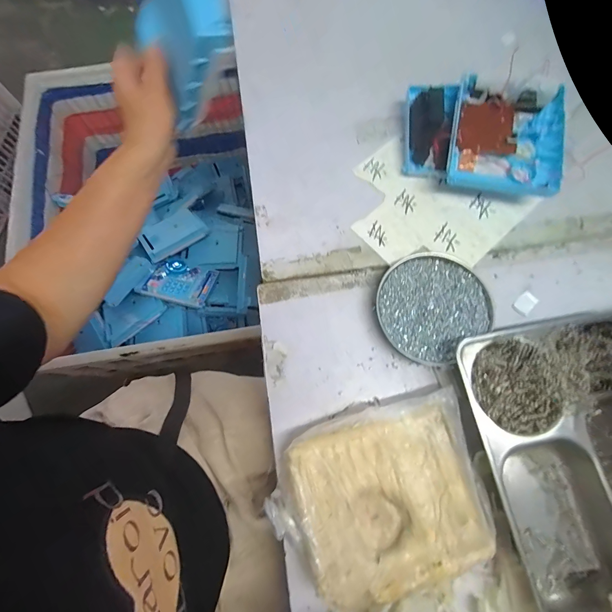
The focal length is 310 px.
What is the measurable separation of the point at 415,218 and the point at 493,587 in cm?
41.6

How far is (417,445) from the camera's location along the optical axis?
0.328m

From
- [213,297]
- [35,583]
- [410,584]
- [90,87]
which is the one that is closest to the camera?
[35,583]

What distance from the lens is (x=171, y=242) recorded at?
777 millimetres

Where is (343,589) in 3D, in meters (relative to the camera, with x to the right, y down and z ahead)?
(0.035, 0.265, 0.289)

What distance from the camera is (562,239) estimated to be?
416mm

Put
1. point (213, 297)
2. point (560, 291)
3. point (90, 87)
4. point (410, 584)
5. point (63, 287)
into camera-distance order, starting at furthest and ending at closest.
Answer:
1. point (90, 87)
2. point (213, 297)
3. point (560, 291)
4. point (63, 287)
5. point (410, 584)

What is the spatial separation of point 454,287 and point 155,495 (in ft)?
1.244

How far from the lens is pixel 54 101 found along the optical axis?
90.1 centimetres

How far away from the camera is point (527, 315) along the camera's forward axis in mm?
387

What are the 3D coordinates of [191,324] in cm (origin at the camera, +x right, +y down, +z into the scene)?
(-29.6, 4.7, 80.4)

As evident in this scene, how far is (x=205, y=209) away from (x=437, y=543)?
92.2cm

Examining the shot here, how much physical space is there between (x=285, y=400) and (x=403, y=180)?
0.340 m

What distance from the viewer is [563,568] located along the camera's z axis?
0.312 metres

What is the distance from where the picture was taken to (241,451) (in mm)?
399

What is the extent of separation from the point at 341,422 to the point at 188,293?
1.806 ft

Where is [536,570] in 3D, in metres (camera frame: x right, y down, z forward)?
(0.232, 0.266, 0.312)

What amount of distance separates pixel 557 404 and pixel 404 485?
178 millimetres

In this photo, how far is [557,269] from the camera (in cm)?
40.8

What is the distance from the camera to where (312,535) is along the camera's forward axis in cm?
29.5

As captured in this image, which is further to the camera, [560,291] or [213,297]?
[213,297]

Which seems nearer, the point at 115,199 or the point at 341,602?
the point at 341,602

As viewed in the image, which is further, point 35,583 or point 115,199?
point 115,199
